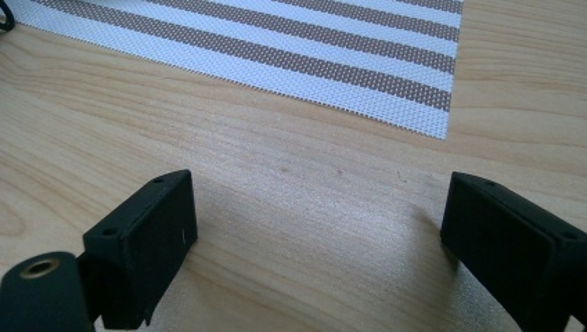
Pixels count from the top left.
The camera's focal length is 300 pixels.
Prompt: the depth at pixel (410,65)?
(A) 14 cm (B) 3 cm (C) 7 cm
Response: (A)

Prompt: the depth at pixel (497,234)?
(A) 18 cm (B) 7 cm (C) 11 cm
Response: (B)

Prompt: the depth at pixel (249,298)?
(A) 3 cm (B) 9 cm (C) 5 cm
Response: (B)

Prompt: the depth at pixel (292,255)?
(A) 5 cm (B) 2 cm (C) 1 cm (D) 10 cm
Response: (D)

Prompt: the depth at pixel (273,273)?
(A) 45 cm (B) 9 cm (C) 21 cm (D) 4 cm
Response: (B)

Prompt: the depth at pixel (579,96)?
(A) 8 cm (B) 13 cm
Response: (B)

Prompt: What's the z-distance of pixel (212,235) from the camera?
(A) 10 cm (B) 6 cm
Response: (A)

